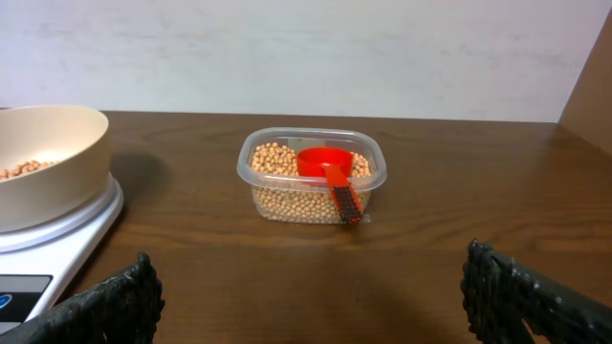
| gripper advance to level with the bowl at (x=58, y=133) | 11 in. |
| forward gap from the gripper tips along the tool axis to the scale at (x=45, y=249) | 6 in. |
| the bowl at (x=58, y=133) L/R of the fingertips | Left. |
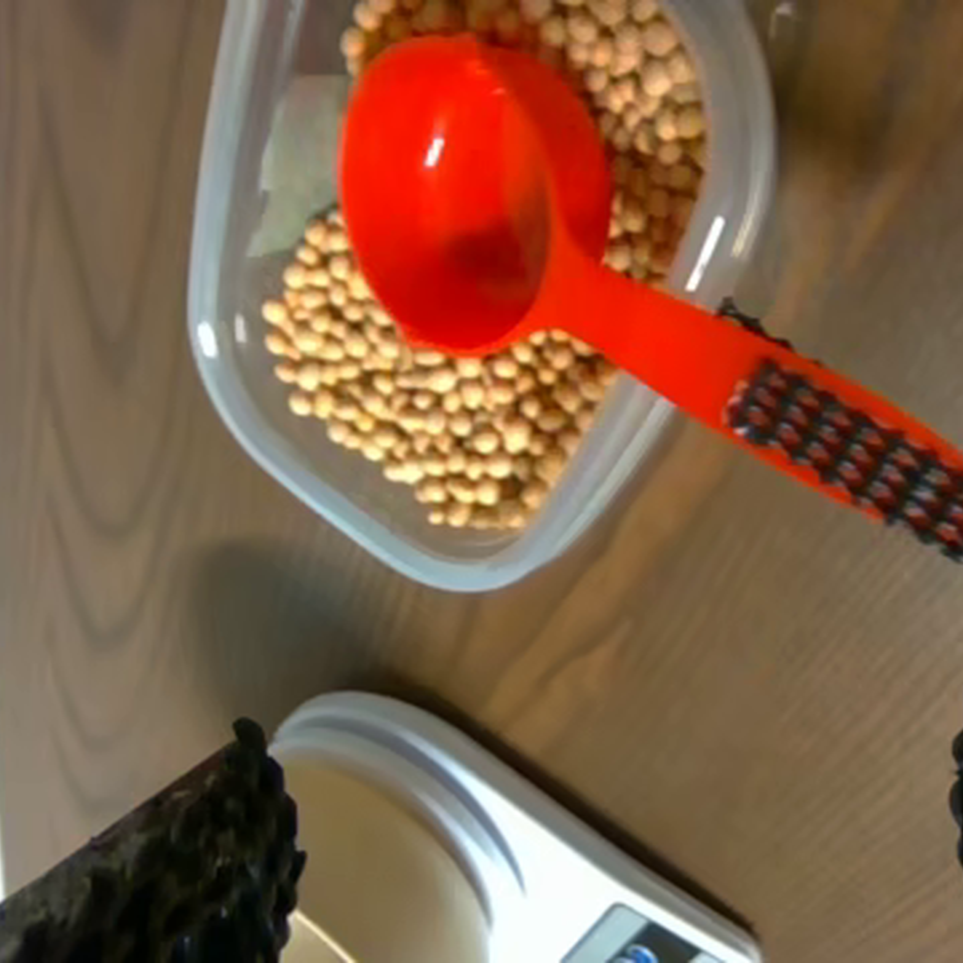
| gripper advance to level with the scoop | 5 in. |
| forward gap from the gripper tips along the tool axis to the bowl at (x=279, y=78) | 5 in. |
| the scoop L/R of the fingertips | Left. |
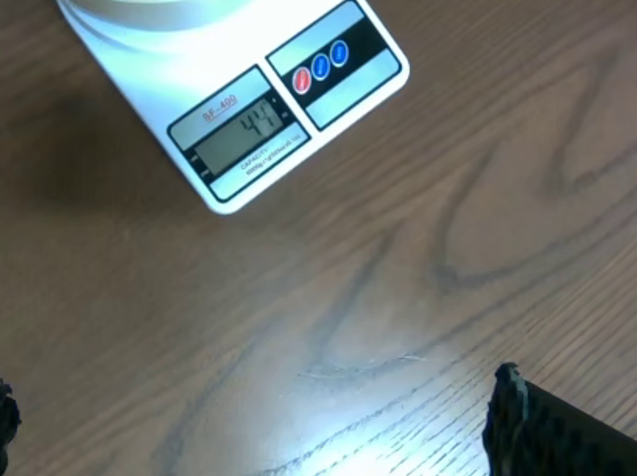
| gripper advance to level with the scale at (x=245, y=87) | 9 in. |
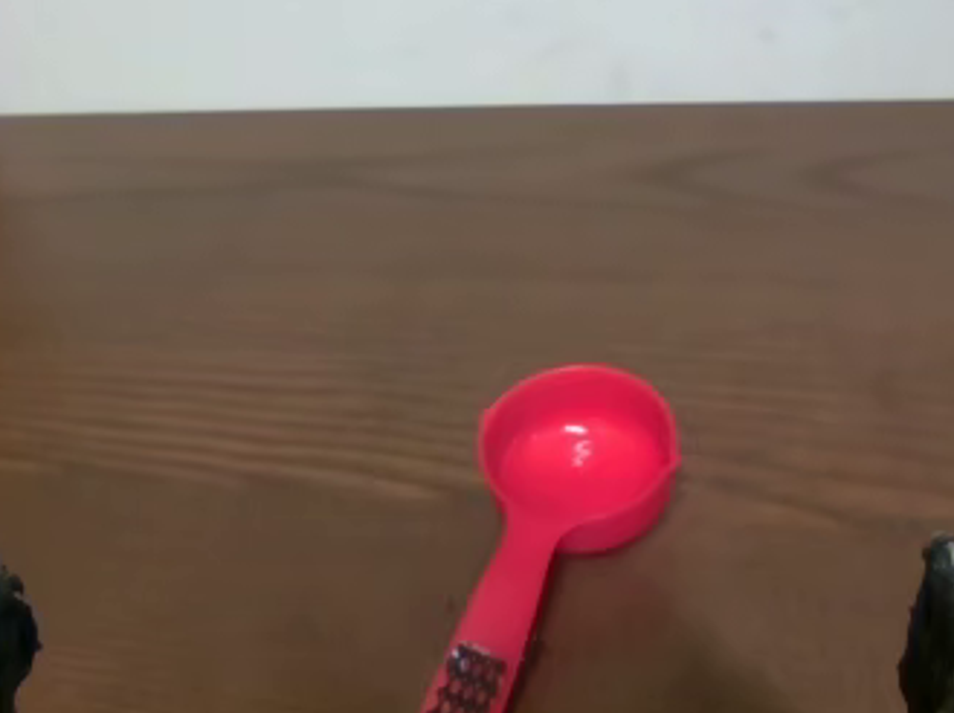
| gripper advance to level with the red scoop | 8 in. |
